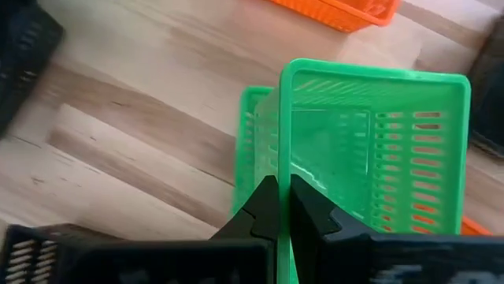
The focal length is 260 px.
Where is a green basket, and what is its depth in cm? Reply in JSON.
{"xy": [356, 126], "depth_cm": 16.9}
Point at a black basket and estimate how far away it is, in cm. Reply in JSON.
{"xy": [30, 30], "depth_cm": 21.5}
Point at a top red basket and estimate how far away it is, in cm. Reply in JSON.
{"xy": [349, 15], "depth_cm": 20.8}
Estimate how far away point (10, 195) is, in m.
0.249
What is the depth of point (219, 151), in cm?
24.8
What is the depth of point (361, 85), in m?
0.118
